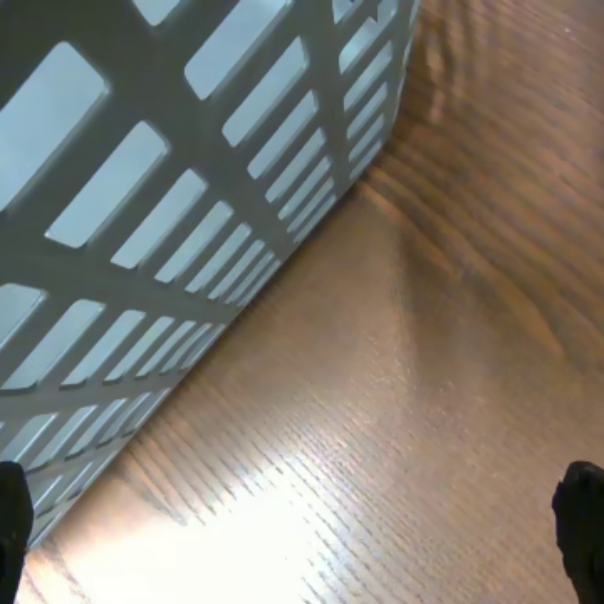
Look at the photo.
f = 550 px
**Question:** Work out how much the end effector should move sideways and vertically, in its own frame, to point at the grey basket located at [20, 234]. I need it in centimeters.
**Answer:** Left: 4.0cm, up: 4.5cm.

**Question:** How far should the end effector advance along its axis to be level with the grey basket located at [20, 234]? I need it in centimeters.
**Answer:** Approx. 0.9cm.

